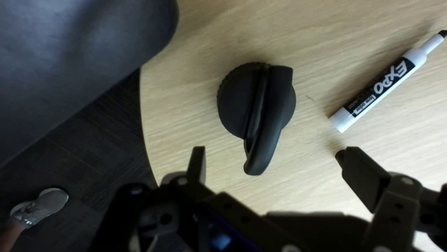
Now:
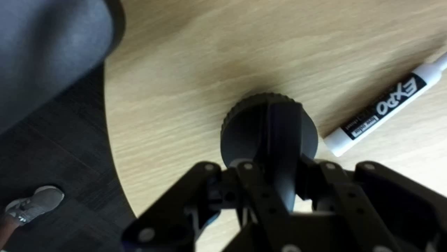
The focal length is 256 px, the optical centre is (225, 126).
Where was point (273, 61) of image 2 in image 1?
[285, 50]
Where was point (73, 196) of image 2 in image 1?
[77, 197]
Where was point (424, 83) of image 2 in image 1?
[413, 65]
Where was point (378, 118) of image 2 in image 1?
[376, 97]
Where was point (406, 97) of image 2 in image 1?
[398, 77]
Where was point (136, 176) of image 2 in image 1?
[165, 158]
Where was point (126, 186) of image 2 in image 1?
[155, 167]
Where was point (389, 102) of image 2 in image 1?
[384, 82]
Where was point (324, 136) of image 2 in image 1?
[329, 116]
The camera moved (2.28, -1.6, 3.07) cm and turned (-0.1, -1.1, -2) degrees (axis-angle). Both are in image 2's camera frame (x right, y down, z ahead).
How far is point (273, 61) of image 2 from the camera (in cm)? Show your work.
Match in image 1: (285, 50)
Lens distortion: small
With the camera's turn undone = (285, 50) rotated by (0.1, 1.1, 2) degrees = (293, 51)
Disparity in x = 293 - 273 = 20 px
Pixels from centre = 293 - 225 = 68 px
Depth = (focal length × move right - pixels from centre × move ahead) / disparity = (256 × 2.28 - 68 × 3.07) / 20 = (583.68 - 208.76) / 20 = 374.92 / 20 = 18.7 cm
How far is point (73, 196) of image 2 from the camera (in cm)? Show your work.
Match in image 1: (77, 197)
Lens distortion: small
With the camera's turn undone = (77, 197) rotated by (0.1, 1.1, 2) degrees = (81, 191)
Disparity in x = 81 - 73 = 8 px, too small to triangulate
Depth ≈ 122.0 cm
